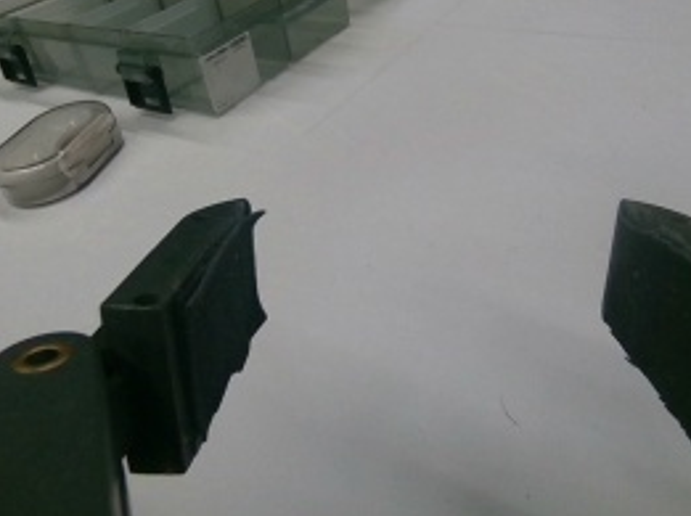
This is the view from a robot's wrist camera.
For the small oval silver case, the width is 0.057m.
